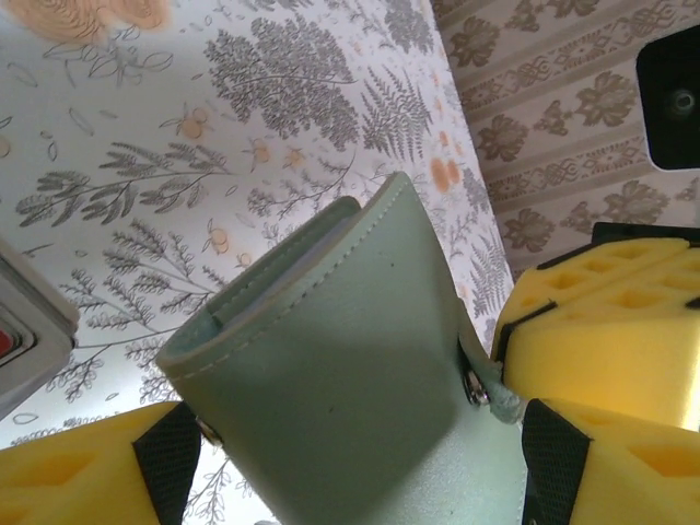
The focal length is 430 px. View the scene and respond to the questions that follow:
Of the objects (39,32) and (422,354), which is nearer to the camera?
(422,354)

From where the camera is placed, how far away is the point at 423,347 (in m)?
0.094

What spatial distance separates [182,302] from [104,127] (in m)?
0.088

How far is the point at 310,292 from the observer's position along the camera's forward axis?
7.6 centimetres

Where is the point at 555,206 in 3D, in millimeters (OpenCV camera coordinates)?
(282, -80, 594)

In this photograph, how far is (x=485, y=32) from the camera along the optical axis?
0.590m

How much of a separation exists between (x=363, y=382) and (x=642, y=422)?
0.050m

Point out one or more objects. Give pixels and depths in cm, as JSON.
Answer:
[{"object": "card holder", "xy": [338, 394], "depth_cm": 8.2}]

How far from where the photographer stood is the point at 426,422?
3.76 inches

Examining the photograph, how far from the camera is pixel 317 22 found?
34.2 centimetres

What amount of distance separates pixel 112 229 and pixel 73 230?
0.050ft

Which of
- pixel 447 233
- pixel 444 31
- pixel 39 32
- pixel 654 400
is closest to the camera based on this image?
pixel 654 400

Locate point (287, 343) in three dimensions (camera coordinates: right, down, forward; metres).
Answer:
(-0.012, 0.014, 0.076)

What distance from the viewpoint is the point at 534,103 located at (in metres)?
0.577

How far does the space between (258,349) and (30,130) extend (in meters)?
0.163

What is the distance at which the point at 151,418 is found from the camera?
8.0 centimetres

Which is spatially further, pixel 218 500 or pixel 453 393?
pixel 218 500

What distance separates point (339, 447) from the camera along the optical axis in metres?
0.085
